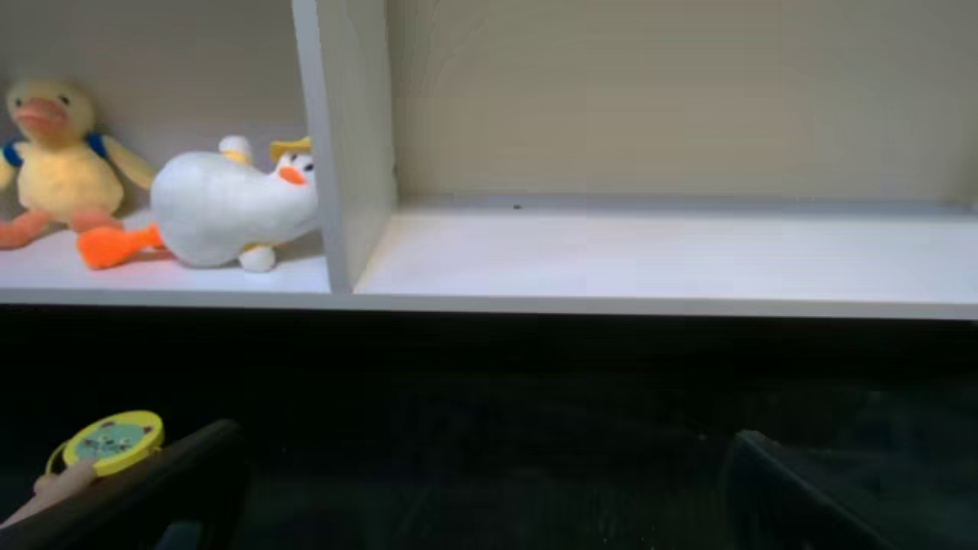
Nudging the white duck plush at 233,211 sideways with fingers on its right side in the camera's view: toward the gripper or away from the gripper?
1. away from the gripper
2. toward the gripper

1

If the camera swivels sideways, in which direction, left or right, does the yellow duck plush at 69,185 get centred before it is lost?
1. right
2. left

2

From the camera's view, which of left or right makes the statement 'the white duck plush at 233,211 lies to the ___ of the yellow duck plush at 69,185' untrue?
1. left
2. right

1

